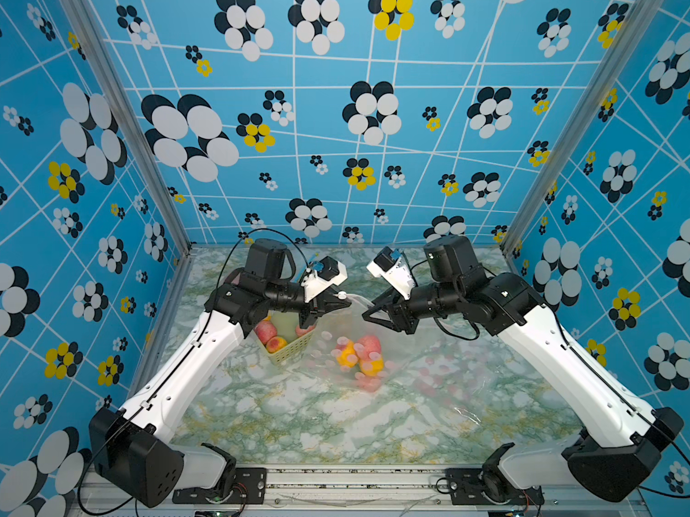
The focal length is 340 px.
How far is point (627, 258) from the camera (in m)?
0.775
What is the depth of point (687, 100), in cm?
64.3
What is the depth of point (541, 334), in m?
0.441
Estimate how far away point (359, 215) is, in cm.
116.0
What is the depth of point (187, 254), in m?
1.243
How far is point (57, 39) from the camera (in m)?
0.684
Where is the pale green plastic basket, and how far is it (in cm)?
(286, 324), 100.2 cm
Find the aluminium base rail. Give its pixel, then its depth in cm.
(301, 502), 73.9 cm
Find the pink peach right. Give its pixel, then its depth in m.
(370, 343), 0.779 m
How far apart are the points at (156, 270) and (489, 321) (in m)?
1.002
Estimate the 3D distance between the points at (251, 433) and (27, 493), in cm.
42.7
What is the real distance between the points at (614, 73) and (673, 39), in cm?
12.0
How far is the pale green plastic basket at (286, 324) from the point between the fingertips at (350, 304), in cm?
37.3
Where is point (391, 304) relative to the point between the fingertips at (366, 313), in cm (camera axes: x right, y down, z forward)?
3.4, -2.4, -8.2
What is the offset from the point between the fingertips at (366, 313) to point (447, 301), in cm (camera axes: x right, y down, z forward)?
11.7, -3.1, -11.8
